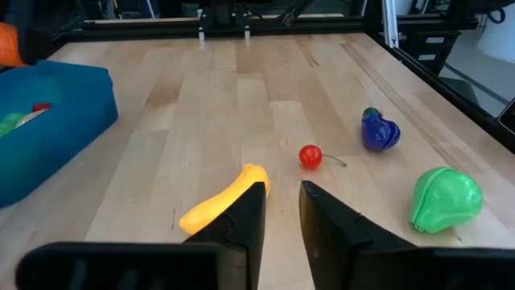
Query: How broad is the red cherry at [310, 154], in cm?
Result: Somewhere near 2.4 centimetres.
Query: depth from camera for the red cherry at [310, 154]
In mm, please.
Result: Depth: 280 millimetres.
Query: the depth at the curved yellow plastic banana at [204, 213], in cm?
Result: About 21.4 centimetres.
